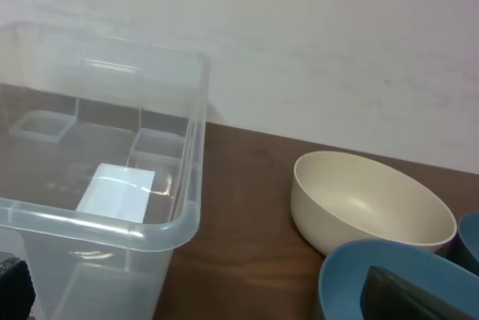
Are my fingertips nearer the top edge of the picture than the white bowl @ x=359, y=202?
No.
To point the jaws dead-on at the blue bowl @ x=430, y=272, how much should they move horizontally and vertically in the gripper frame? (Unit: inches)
Shift 7.9 in right and 5.2 in down.
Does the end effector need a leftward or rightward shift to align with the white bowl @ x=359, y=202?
My answer: right.
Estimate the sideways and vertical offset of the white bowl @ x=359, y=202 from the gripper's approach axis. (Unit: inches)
Go 8.5 in right and 6.3 in down.
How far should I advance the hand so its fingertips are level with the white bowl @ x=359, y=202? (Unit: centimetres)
Roughly 31.9 cm.
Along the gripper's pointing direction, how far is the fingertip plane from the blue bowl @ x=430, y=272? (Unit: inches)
6.1 in more.
